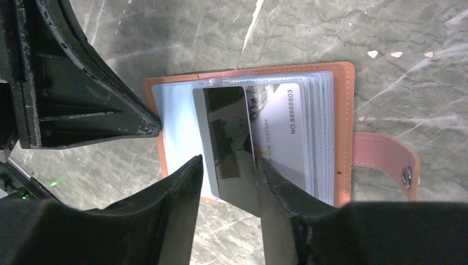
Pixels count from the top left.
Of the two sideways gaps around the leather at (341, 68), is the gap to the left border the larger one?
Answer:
yes
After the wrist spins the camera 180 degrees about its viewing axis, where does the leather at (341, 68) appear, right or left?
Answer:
left
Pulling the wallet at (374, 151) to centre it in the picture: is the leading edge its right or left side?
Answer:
left
